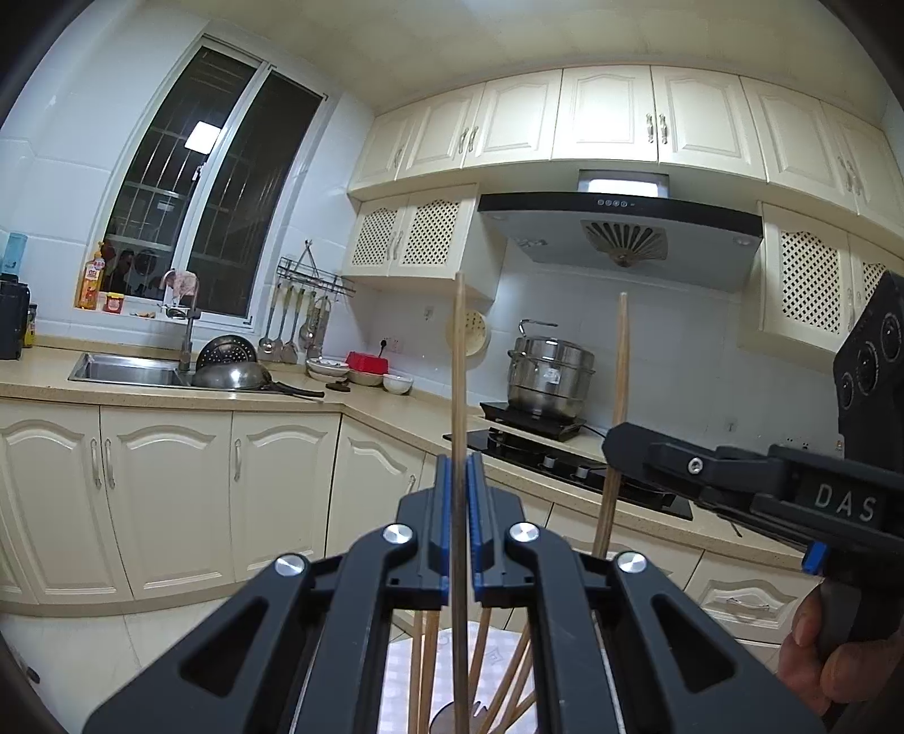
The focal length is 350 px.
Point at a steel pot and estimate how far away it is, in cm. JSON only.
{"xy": [551, 373], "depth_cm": 103.1}
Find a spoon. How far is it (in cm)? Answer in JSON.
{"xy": [290, 355], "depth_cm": 157.2}
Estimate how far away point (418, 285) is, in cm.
159.6
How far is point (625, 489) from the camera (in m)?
0.844
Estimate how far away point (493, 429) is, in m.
1.226
